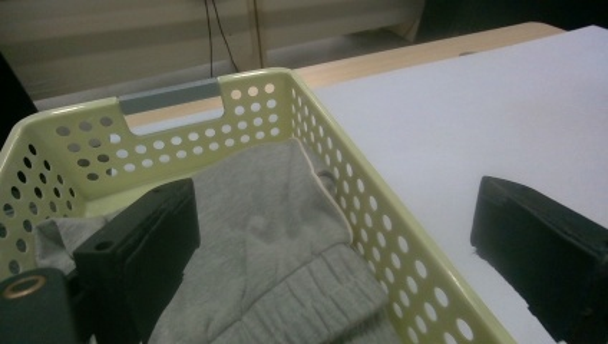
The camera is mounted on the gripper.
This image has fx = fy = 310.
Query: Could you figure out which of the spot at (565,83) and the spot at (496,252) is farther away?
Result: The spot at (565,83) is farther.
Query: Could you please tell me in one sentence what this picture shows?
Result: A light green plastic basket with round holes holds a grey garment and sits beside a white surface, with dark gripper fingers in the foreground.
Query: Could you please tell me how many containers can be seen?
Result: Just one.
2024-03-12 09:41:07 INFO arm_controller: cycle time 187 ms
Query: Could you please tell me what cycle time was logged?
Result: The logged cycle time was 187 ms.
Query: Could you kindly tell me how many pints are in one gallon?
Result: Eight pints.
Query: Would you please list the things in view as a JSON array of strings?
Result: ["light green plastic basket", "grey garment", "white surface", "dark gripper fingers", "thin dark cords"]
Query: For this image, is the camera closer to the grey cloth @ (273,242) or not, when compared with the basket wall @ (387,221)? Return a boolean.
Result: False
